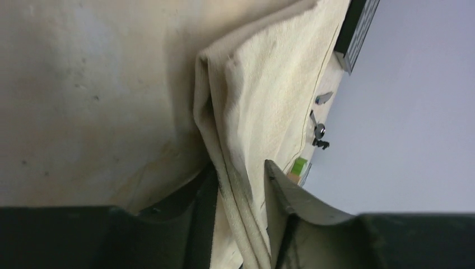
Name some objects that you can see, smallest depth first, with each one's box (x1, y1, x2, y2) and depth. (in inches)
- gray metal tool: [315, 91, 333, 105], 18.3 in
- green block: [291, 157, 308, 176], 18.9 in
- black clamp: [312, 138, 330, 150], 25.6 in

